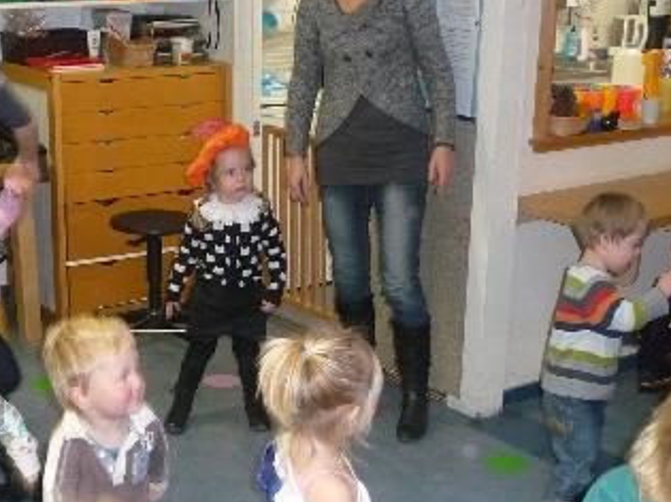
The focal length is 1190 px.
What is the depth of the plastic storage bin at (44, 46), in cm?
493.4
